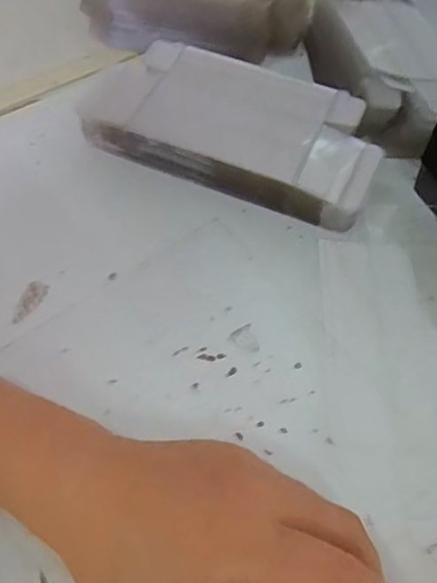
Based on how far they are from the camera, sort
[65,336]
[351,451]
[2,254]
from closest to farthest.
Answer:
[351,451], [65,336], [2,254]

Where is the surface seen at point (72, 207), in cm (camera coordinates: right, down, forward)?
(-9.9, -5.7, 36.2)

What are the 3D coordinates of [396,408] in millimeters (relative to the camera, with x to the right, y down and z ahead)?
(94, 62, 286)

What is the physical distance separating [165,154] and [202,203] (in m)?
0.041

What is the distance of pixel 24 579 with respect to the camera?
0.771 ft

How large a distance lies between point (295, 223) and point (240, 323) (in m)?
0.088

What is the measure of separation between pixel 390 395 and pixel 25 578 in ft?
0.637

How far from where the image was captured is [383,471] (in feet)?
0.871

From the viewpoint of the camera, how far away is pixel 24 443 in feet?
0.716

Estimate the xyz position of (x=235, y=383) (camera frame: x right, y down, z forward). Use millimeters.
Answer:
(9, 49, 290)

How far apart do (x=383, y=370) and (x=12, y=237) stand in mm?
242

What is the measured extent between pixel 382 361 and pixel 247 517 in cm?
14.1

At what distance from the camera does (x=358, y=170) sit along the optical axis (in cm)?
33.9

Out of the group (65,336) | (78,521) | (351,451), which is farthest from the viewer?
(65,336)

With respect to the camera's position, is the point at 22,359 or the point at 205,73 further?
the point at 205,73

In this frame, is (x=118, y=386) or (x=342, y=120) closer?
(x=118, y=386)

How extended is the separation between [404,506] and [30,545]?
0.171 metres

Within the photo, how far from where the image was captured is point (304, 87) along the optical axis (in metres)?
0.360

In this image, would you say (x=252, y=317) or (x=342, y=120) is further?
(x=342, y=120)

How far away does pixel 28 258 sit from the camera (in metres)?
0.335

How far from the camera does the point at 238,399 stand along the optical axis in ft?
0.934

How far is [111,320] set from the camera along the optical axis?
0.310 m

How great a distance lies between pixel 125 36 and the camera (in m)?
0.464
